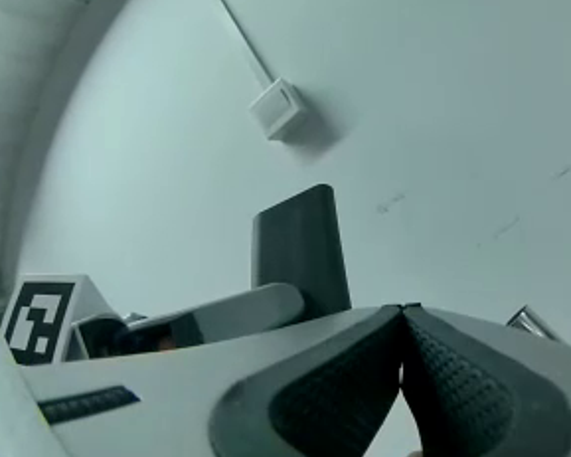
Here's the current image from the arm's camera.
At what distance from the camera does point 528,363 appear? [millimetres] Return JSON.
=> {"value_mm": 59}
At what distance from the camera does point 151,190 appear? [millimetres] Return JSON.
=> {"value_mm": 877}
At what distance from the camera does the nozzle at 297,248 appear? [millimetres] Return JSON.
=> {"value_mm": 213}
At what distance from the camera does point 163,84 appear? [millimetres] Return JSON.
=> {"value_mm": 813}
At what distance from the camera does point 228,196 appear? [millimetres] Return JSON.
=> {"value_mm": 705}
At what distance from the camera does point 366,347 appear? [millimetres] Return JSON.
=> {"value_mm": 93}
